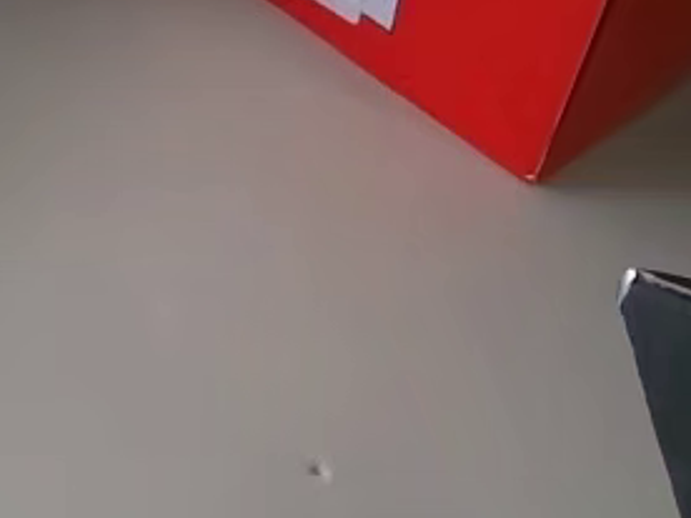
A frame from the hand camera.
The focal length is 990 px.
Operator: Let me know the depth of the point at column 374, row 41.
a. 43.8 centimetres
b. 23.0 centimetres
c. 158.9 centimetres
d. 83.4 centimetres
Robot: b.
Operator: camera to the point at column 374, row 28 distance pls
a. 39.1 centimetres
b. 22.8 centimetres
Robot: b.
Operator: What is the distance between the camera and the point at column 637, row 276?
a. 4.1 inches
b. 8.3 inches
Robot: a.
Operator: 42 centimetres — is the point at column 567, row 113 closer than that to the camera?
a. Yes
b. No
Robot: a.
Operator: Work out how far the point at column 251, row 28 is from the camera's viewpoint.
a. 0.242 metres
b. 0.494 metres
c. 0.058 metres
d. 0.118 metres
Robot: a.
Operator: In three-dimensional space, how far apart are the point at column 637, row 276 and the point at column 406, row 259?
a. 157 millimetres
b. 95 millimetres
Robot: b.
